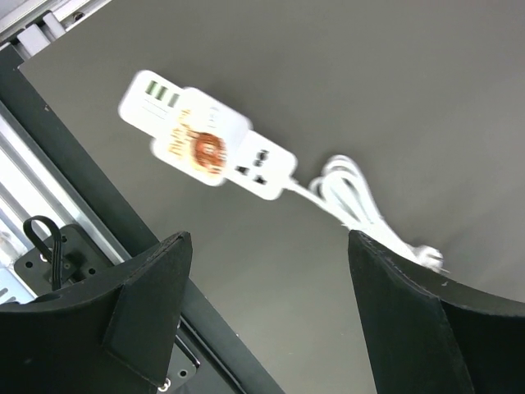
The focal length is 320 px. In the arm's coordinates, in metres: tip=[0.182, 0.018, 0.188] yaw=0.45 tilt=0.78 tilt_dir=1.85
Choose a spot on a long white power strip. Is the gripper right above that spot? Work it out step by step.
Long white power strip: at (203, 137)
Where the gripper would land: (242, 198)
Offset right in the picture: about -0.036 m
Offset up in the picture: about 0.059 m
Picture right, in the arm's axes = (cos(yaw), sin(yaw)) = (cos(0.45), sin(0.45)) = (0.900, 0.435)
Picture up, in the arm's axes = (-sin(yaw), cos(yaw)) = (-0.435, 0.900)
Move = offset right * picture right + offset up * picture up = -0.036 * (0.900, 0.435) + 0.059 * (-0.435, 0.900) = (-0.058, 0.037) m
New position = tip + move = (0.182, 0.018) + (-0.058, 0.037) = (0.124, 0.055) m
Length of the move = sqrt((-0.058)^2 + 0.037^2) = 0.069 m
Lined up (within 0.02 m)? 0.069 >= 0.02, so no
